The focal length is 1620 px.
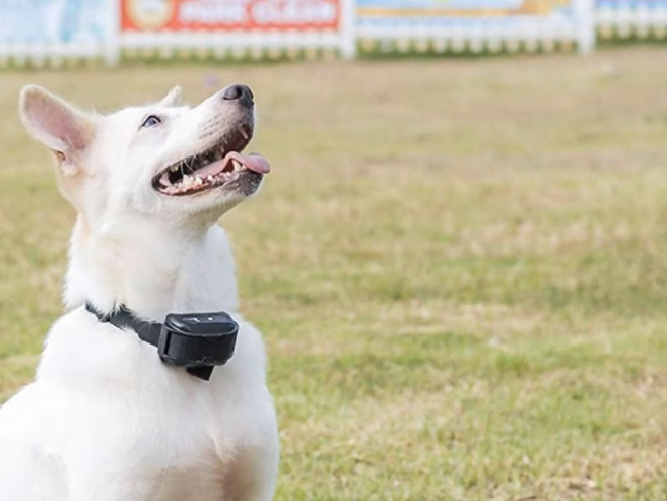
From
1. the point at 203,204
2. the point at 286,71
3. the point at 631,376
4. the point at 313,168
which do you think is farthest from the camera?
the point at 286,71

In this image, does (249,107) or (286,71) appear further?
(286,71)

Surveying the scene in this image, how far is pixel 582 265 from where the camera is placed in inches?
310

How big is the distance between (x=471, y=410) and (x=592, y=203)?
3.95 meters

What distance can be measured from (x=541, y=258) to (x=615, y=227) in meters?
0.72

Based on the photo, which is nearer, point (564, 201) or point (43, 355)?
point (43, 355)

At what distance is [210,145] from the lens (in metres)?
3.39

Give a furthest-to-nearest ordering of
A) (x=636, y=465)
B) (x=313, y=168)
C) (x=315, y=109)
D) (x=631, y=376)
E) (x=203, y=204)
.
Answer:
1. (x=315, y=109)
2. (x=313, y=168)
3. (x=631, y=376)
4. (x=636, y=465)
5. (x=203, y=204)

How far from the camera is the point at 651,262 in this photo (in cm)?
786

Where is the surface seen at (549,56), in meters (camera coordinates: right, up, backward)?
(2.54, 2.28, -19.06)

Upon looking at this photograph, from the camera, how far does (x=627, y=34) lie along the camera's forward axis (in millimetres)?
19714

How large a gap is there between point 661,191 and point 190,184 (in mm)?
6713

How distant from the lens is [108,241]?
3453 millimetres

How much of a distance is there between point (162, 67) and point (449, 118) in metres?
5.78

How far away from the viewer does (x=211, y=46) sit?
19342mm

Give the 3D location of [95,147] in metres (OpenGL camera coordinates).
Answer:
(-0.52, 0.22, -3.52)

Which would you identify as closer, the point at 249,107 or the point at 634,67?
the point at 249,107

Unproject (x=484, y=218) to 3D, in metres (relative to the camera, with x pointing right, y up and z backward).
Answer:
(0.85, 0.18, -9.13)

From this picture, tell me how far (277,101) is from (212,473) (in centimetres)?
1245

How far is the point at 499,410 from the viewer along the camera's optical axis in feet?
18.5

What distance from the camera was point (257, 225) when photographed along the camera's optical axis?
9028mm

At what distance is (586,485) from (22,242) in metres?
4.52

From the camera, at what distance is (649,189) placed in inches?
386
